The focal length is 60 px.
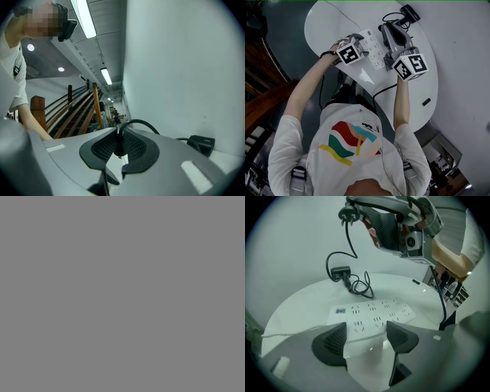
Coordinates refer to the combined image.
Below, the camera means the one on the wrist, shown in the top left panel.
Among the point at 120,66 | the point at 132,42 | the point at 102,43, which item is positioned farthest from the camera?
the point at 120,66

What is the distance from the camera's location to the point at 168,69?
1.005 ft

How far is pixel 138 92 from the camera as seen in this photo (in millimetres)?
1017

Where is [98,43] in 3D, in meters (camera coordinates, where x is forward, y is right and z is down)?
(1.088, -0.558, -1.299)

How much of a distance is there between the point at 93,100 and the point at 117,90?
74.62 inches

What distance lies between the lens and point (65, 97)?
88.05 inches

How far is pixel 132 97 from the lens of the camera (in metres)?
1.617

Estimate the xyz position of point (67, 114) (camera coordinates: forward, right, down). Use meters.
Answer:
(1.991, -2.284, 0.693)

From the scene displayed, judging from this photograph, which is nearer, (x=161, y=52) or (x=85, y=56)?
(x=161, y=52)

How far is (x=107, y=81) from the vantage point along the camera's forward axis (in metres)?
2.465

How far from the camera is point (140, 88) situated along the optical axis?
0.870m

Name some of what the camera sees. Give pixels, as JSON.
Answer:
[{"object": "black plug", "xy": [118, 146]}, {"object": "black hair dryer", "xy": [201, 143]}]

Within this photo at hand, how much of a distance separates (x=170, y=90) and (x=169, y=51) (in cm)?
23.9

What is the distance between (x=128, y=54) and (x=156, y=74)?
86.2 cm

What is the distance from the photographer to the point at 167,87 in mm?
366

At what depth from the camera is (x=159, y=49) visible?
0.321 m

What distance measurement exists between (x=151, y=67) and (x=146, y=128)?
938 mm

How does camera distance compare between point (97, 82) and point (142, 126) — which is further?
point (97, 82)
